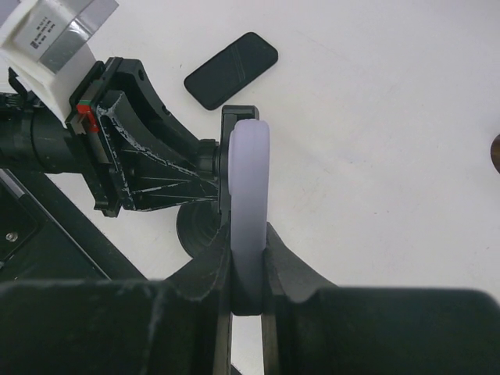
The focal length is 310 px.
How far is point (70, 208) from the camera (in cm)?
43.9
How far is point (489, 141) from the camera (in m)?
0.424
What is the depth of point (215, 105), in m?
0.469
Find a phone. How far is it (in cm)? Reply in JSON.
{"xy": [248, 56], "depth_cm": 49.0}
